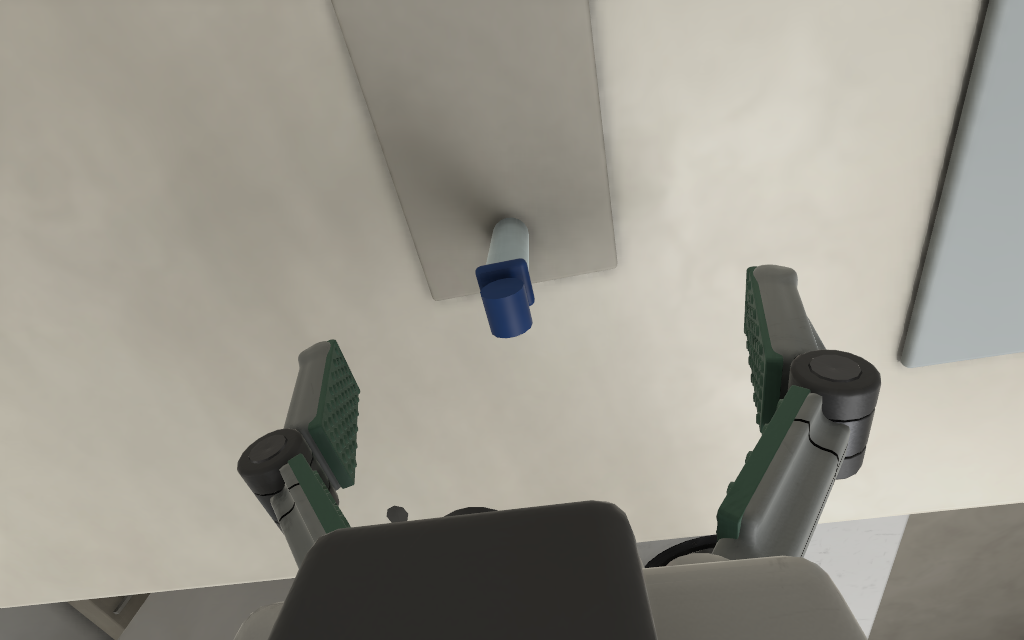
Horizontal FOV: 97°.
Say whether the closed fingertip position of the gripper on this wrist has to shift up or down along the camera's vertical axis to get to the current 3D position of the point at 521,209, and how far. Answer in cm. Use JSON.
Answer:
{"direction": "up", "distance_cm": 5.8}

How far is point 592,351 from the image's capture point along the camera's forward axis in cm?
26.3

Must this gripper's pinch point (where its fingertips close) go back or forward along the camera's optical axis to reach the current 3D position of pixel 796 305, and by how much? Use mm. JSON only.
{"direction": "back", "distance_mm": 38}

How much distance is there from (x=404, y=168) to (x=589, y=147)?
3.36 inches

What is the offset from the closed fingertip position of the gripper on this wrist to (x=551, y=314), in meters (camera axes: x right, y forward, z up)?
(0.014, 0.093, 0.008)

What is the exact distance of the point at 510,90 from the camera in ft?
0.63

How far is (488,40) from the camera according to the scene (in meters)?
0.18

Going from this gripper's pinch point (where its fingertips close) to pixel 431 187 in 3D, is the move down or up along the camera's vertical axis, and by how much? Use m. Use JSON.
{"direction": "up", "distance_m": 0.068}

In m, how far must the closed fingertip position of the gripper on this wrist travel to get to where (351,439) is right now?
0.07

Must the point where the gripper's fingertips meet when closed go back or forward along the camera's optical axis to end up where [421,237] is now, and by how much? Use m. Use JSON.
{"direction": "forward", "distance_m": 0.068}

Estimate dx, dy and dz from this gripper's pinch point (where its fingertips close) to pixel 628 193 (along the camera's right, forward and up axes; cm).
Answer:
(4.8, 5.9, 6.6)

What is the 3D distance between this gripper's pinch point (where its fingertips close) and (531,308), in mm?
93

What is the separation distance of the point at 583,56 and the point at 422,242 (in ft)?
0.36

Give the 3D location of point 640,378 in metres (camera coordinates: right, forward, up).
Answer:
(0.077, 0.271, -0.035)

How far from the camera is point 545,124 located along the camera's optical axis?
0.650ft

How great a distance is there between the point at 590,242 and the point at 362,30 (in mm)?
134

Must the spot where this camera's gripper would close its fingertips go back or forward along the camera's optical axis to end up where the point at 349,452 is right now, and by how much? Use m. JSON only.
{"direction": "back", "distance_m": 0.025}

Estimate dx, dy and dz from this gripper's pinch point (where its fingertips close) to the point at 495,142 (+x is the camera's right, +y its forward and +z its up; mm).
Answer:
(-16, 44, 85)

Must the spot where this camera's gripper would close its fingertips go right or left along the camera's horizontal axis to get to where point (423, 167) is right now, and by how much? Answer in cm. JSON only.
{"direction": "left", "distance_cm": 4.9}

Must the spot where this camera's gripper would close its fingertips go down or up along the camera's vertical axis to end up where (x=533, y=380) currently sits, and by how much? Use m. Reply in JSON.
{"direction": "down", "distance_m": 0.032}
